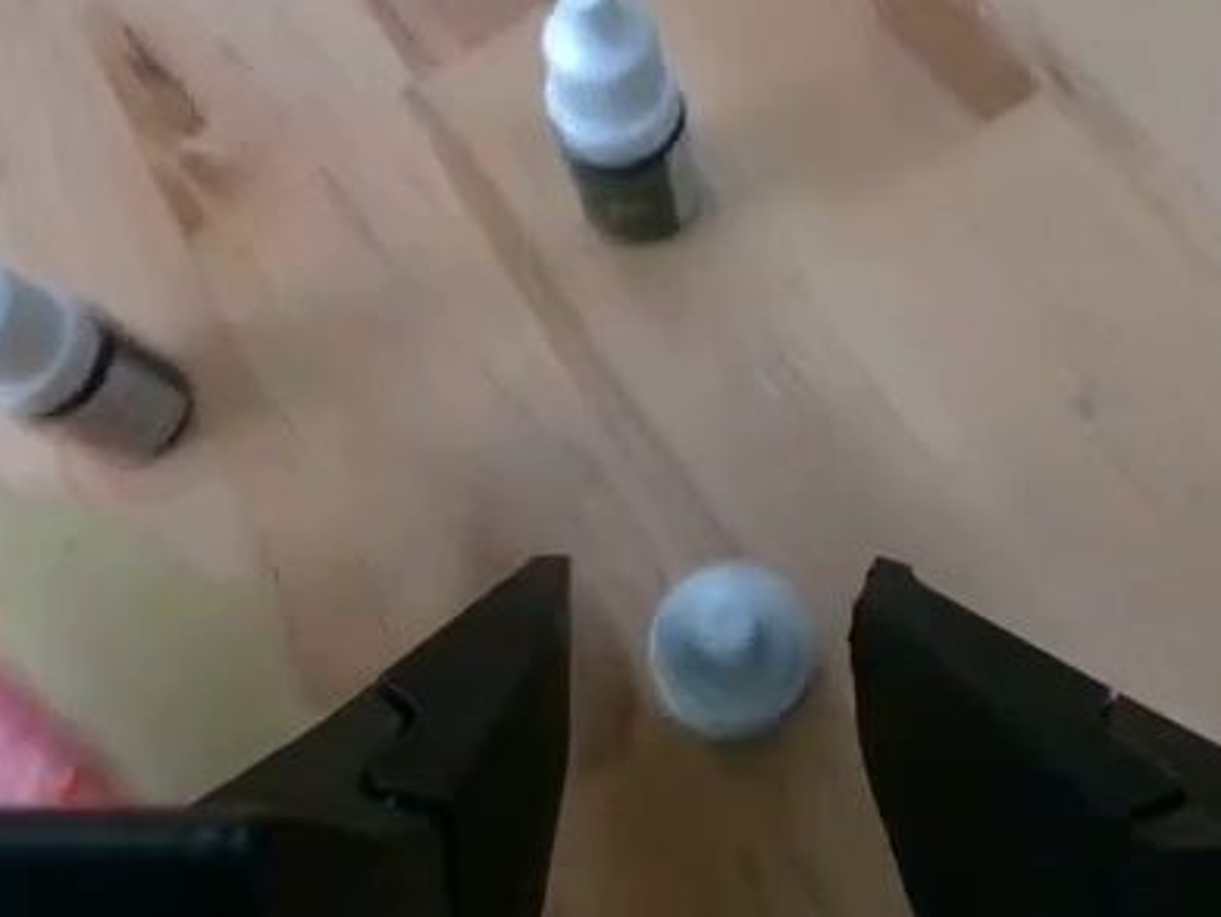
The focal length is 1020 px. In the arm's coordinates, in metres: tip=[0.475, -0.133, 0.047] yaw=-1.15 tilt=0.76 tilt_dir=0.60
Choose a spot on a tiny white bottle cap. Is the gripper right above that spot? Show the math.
Tiny white bottle cap: pixel (731, 630)
Going straight down, the gripper lands at: (746, 650)
Gap right in the picture ≈ -0.001 m
Gap up in the picture ≈ 0.002 m
Picture right, in the arm's axes = (cos(yaw), sin(yaw)) = (cos(-1.15), sin(-1.15)) = (0.408, -0.913)
Picture up, in the arm's axes = (-sin(yaw), cos(yaw)) = (0.913, 0.408)
Move = gap right × picture right + gap up × picture up = -0.001 × (0.408, -0.913) + 0.002 × (0.913, 0.408) = (0.001, 0.002) m
Target = tip + move = (0.475, -0.133) + (0.001, 0.002) = (0.476, -0.131) m
Distance to move = √(0.001² + 0.002²) = 0.002 m
Lined up (within 0.02 m)? 0.002 < 0.02, so yes
